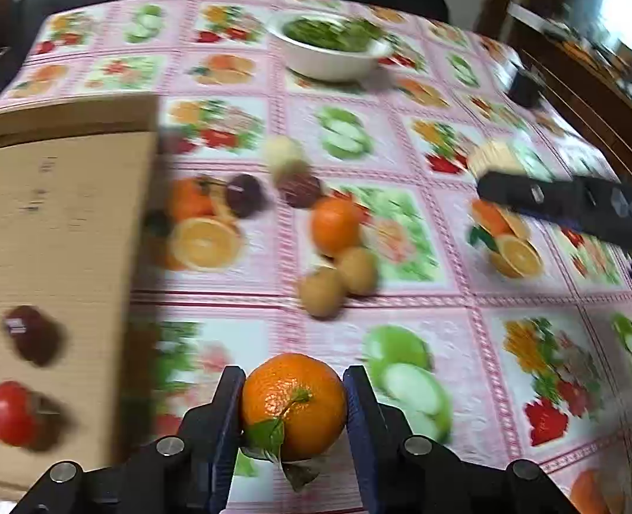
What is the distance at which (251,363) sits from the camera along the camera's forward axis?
183 mm

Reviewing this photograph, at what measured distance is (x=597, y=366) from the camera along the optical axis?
0.705 feet

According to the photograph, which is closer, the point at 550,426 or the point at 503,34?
the point at 550,426

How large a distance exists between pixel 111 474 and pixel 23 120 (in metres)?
0.335

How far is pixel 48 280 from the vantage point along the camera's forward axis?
0.180 metres

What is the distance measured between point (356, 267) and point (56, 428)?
18.5cm

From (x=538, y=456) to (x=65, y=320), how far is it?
28.8 centimetres

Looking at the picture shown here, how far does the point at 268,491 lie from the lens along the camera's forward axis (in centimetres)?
14.2

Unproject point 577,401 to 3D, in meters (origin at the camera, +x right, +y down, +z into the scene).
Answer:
(0.186, 0.096, 0.193)

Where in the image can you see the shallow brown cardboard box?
[15,226]

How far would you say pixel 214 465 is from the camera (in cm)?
7.0

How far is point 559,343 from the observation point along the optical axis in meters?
0.224

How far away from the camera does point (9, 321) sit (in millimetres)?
137

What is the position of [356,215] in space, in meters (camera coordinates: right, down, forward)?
(0.025, -0.026, 0.223)

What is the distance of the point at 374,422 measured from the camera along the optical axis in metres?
0.087

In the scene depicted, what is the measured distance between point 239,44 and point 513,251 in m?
0.411

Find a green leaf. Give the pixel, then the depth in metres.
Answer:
(266, 435), 0.092 metres

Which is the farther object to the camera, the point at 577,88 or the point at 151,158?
the point at 577,88

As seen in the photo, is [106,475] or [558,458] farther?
[558,458]
